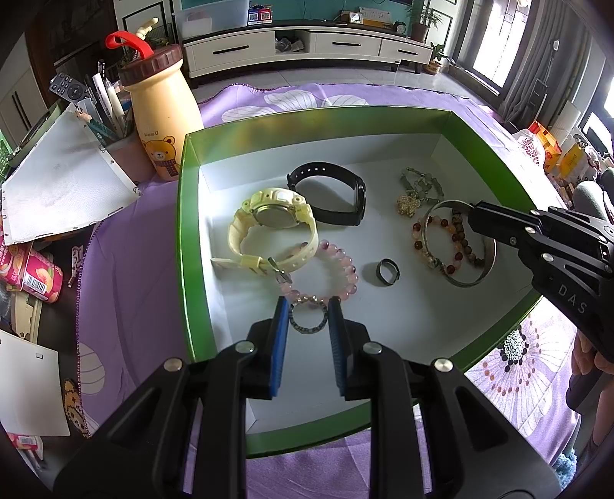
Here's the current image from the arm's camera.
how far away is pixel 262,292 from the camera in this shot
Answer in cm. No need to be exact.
about 17 centimeters
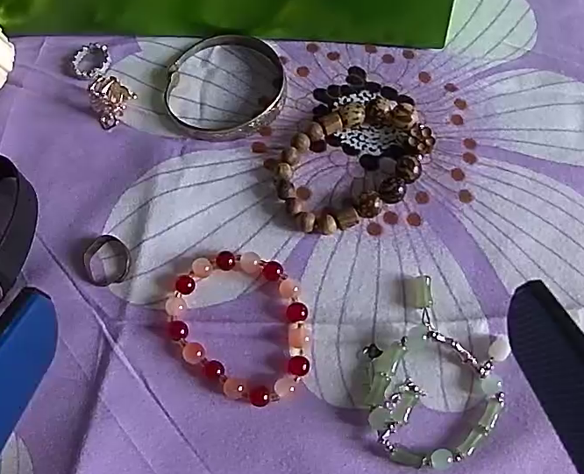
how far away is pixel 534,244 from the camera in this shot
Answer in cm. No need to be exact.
about 21 centimeters
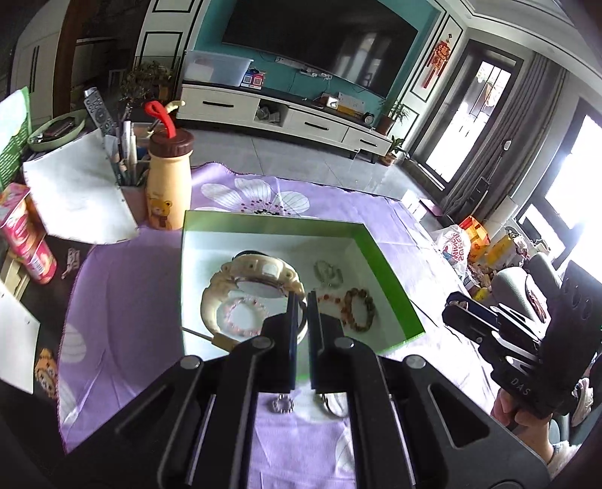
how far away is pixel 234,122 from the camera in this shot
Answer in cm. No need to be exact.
about 156 centimeters
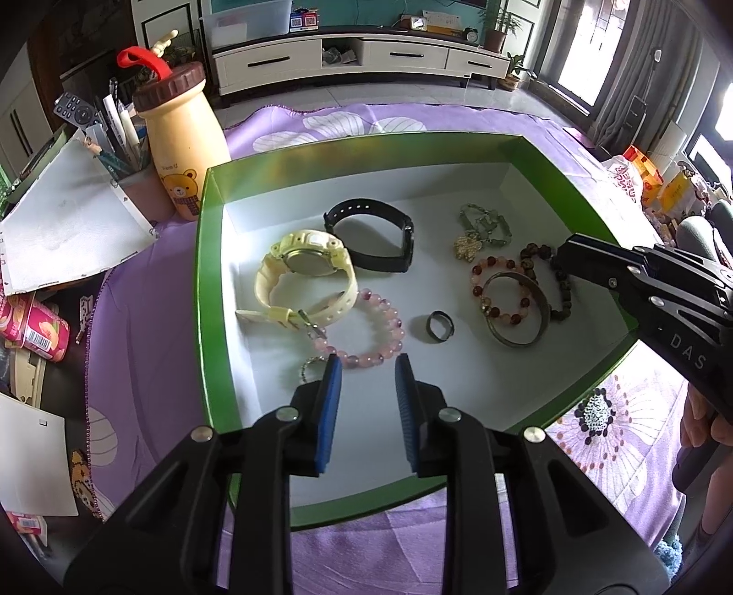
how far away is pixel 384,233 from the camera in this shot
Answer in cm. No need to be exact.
about 22 centimeters
